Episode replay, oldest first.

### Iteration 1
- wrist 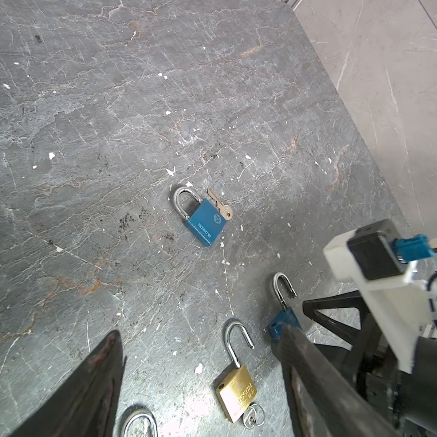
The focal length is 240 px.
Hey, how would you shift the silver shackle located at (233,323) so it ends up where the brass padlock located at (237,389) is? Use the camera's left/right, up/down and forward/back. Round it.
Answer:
0 cm right / 4 cm down / 2 cm back

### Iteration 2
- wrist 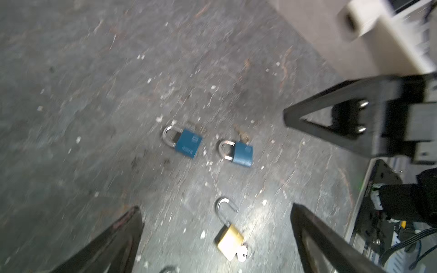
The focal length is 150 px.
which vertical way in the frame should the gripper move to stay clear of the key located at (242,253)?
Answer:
up
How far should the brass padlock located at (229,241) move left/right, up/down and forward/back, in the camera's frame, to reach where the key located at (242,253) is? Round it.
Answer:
2 cm right / 2 cm down / 0 cm forward

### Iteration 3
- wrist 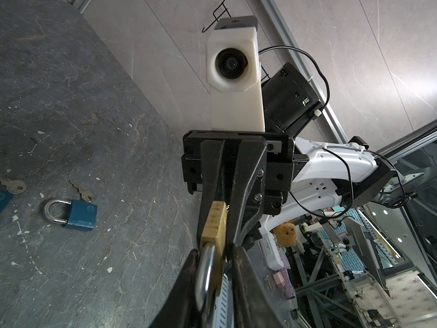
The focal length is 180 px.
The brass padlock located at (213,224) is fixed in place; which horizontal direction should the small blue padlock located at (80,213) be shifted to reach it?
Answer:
right
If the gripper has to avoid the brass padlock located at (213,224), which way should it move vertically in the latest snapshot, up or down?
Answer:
down
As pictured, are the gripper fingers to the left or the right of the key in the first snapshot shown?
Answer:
left
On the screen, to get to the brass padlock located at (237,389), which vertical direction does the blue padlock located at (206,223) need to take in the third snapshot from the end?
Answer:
down
